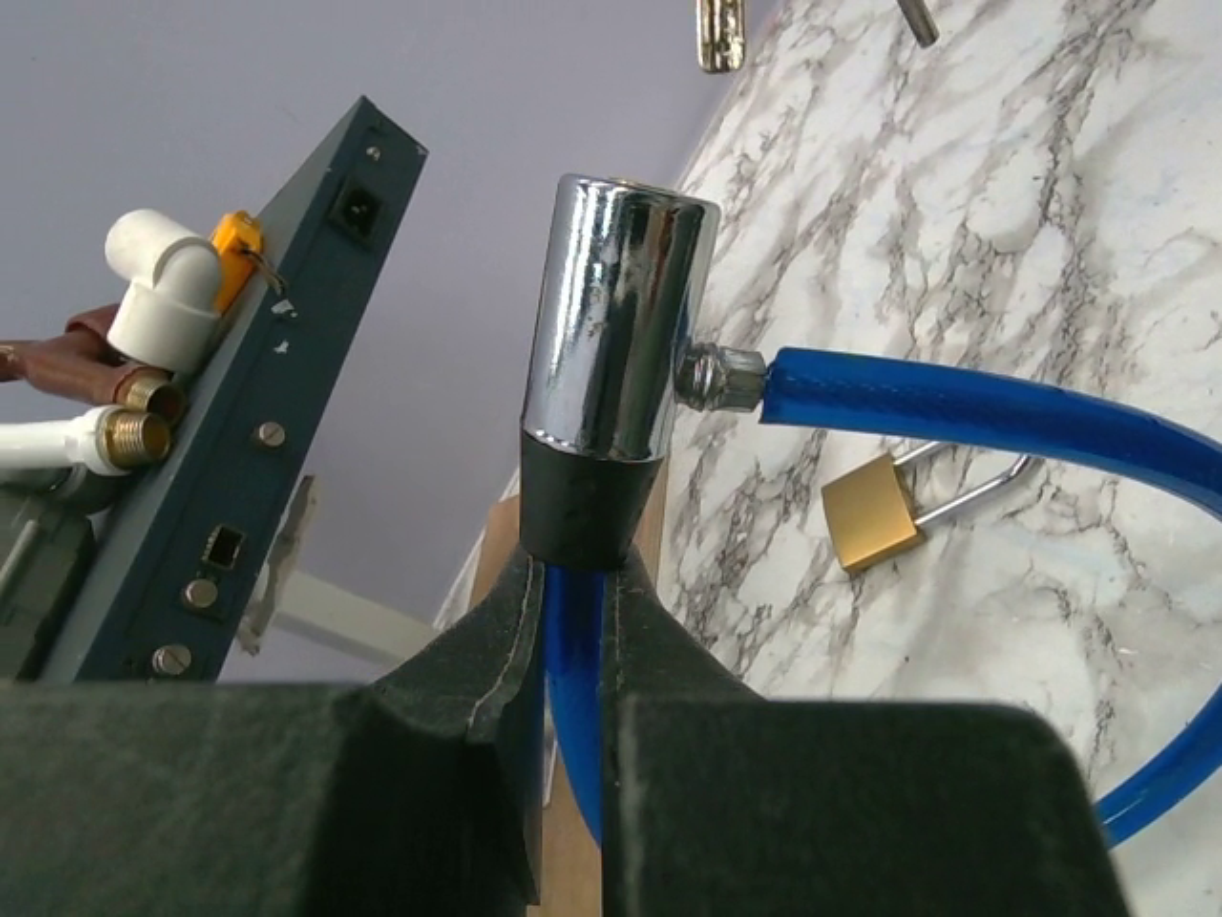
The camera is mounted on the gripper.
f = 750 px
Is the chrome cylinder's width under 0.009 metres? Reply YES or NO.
NO
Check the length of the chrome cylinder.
around 0.039 metres
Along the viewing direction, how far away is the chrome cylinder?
0.105 metres from the camera.
